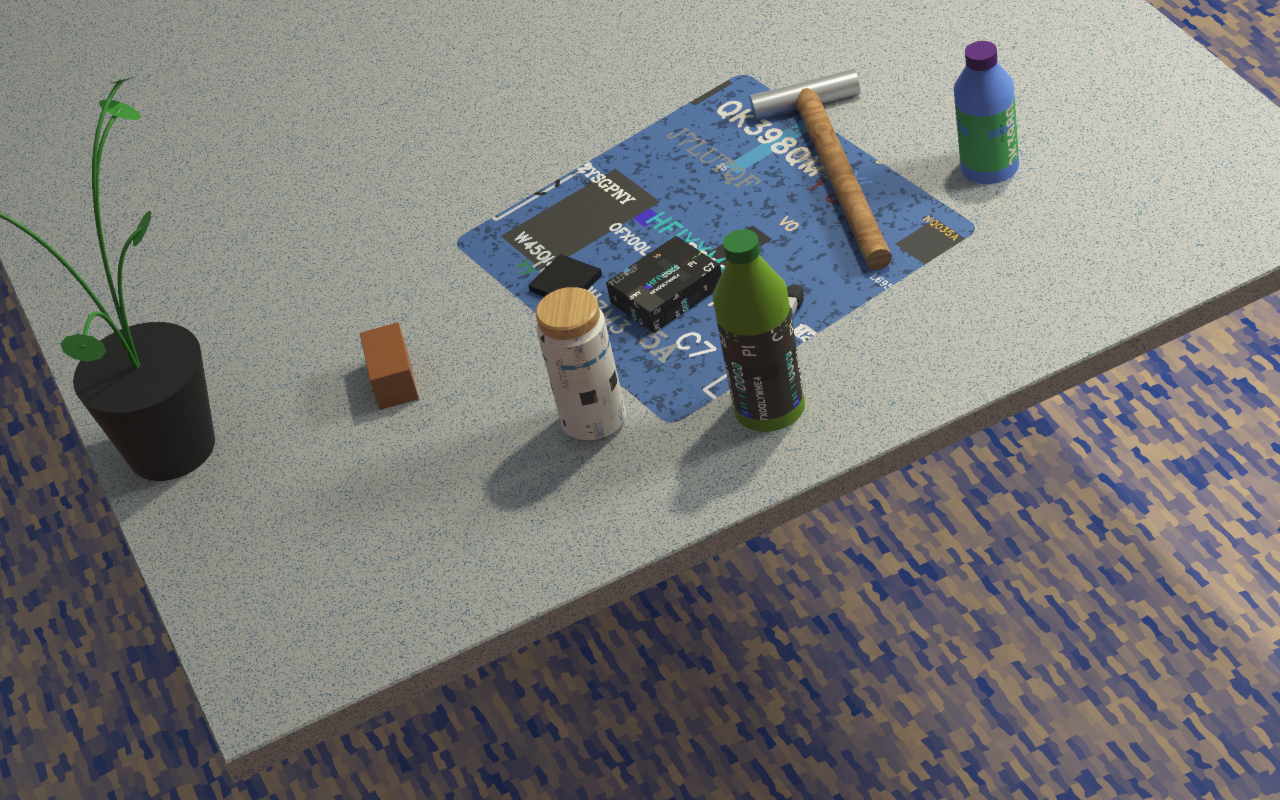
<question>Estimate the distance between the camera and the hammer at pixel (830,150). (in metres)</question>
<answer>2.36</answer>
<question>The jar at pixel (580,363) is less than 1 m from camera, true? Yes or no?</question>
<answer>no</answer>
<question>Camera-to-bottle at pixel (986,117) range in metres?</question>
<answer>2.27</answer>
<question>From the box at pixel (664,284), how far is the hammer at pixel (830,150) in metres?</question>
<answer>0.24</answer>
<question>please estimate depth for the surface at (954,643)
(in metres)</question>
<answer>2.92</answer>
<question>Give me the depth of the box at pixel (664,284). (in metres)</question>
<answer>2.25</answer>
